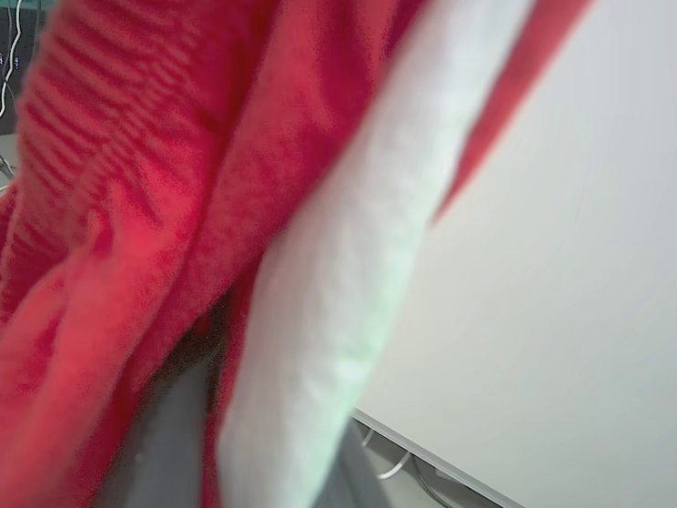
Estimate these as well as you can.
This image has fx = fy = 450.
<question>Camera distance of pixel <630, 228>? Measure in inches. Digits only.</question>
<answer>20.2</answer>
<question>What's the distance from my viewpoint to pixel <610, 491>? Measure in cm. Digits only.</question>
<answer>60.7</answer>
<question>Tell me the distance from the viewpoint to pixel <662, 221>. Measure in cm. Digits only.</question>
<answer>50.1</answer>
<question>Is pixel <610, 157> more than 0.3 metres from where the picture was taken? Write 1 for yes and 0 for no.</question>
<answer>1</answer>
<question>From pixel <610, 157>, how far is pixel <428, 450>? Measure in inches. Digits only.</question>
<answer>17.9</answer>
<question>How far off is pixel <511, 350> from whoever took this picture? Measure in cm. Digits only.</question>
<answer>59.9</answer>
